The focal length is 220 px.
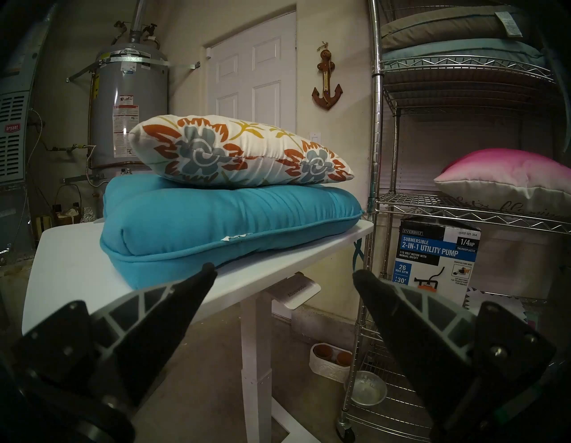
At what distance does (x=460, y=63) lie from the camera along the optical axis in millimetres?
435

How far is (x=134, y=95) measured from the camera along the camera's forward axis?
1453mm

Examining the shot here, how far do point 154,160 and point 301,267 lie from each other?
219mm

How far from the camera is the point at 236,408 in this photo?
90.6 centimetres

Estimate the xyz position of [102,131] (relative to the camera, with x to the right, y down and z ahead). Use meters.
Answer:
(-1.351, -0.654, 1.396)

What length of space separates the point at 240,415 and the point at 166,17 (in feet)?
10.758

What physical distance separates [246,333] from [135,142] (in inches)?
14.57

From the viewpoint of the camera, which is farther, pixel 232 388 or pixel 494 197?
pixel 232 388

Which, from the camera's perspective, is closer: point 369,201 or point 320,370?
point 369,201

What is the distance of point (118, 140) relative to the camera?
1.436m

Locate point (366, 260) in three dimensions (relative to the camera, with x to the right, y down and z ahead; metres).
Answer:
(0.231, 0.114, 0.608)

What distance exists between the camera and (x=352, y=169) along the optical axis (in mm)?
1104

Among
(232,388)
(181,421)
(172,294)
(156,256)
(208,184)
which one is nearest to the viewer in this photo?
(172,294)

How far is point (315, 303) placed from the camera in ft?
4.570

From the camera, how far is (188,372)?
1.108m

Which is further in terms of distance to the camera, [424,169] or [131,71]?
[131,71]

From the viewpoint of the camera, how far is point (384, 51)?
555mm

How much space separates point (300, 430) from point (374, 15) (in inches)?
57.99

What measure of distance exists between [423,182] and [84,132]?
7.648ft

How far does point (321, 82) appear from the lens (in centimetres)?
109.7

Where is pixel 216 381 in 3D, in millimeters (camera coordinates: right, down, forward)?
(-365, 865, 1064)

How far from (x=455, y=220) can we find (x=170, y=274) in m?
0.658

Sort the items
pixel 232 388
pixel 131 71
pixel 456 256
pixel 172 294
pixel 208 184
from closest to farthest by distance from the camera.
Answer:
pixel 172 294, pixel 208 184, pixel 456 256, pixel 232 388, pixel 131 71
